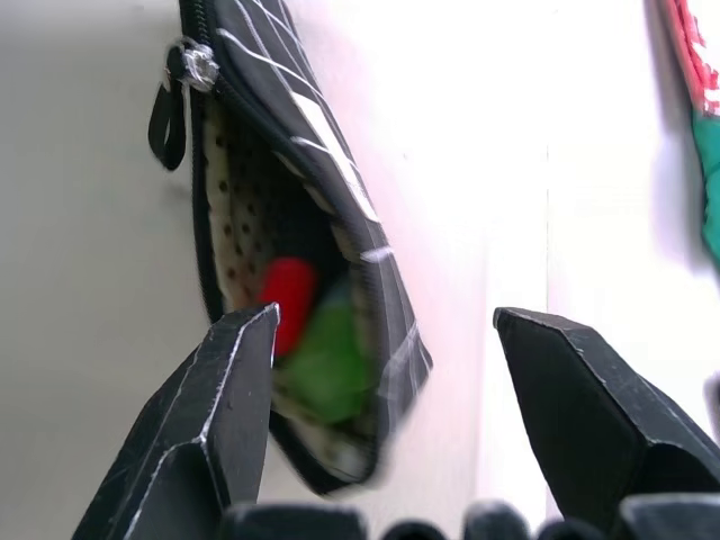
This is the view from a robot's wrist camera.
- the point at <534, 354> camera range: 8.5 cm.
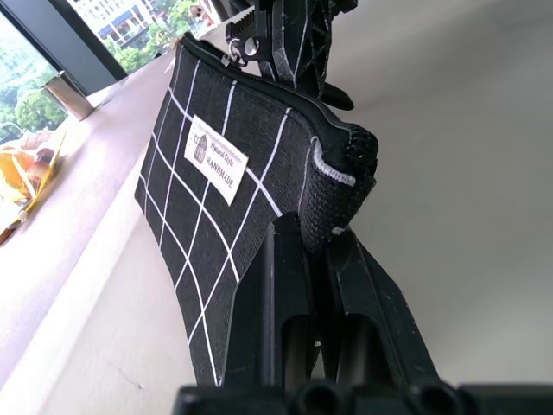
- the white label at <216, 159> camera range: 15.9 cm.
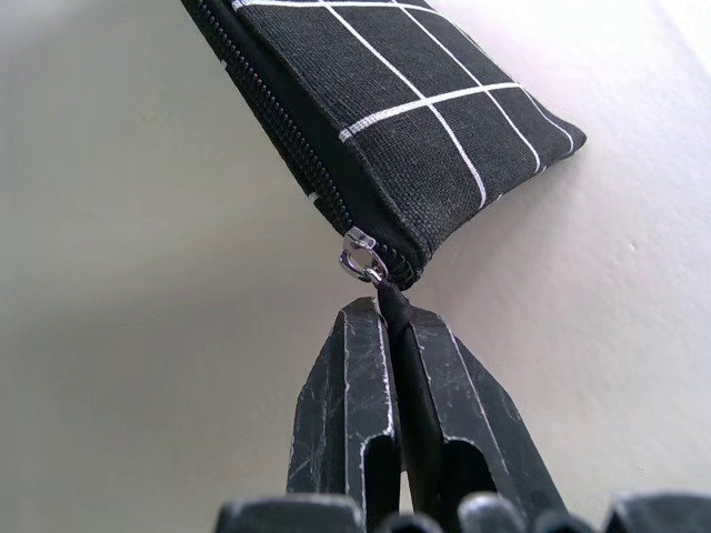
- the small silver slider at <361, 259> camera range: 9.5 cm.
